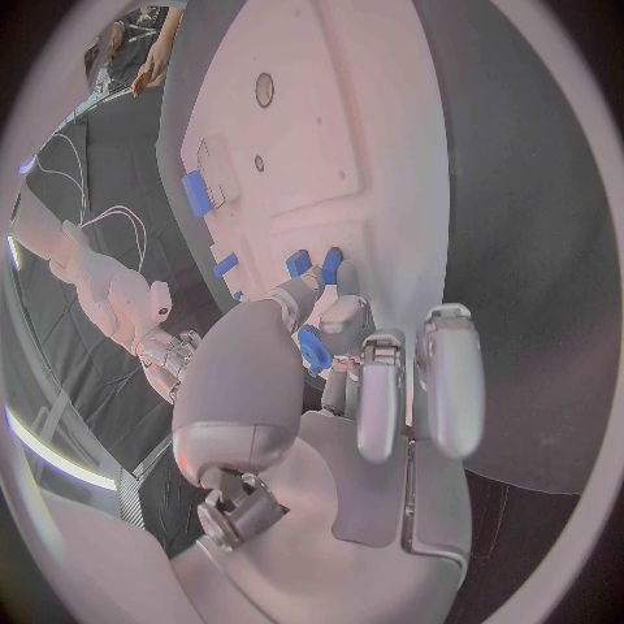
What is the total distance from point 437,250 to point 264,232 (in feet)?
0.543

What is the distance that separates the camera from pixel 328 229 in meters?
0.124

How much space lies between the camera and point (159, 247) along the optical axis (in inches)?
29.01

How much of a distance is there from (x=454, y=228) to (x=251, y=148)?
0.162 metres

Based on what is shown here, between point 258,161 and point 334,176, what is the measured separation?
0.079m

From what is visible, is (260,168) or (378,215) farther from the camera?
(260,168)

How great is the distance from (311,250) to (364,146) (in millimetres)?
79

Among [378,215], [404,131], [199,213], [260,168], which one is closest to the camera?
[404,131]

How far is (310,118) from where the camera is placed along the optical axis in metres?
0.083

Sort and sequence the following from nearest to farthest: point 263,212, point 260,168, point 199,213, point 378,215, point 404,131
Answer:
point 404,131
point 378,215
point 260,168
point 263,212
point 199,213

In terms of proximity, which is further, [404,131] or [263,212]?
[263,212]

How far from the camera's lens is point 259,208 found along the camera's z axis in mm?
165

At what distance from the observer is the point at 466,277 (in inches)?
3.33

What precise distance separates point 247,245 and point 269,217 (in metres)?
0.073

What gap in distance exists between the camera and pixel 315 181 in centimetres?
10.6

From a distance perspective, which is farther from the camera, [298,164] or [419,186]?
[298,164]

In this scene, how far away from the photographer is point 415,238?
0.092 meters

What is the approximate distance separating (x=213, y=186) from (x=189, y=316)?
1.070m

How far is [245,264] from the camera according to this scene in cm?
23.6

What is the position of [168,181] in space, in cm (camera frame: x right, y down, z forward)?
(-42.9, -31.2, 36.0)

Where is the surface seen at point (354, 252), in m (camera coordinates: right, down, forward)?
(0.028, -0.034, 0.119)

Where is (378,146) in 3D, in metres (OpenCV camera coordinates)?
(0.035, -0.072, 0.076)

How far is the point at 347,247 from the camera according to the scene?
12.0 cm
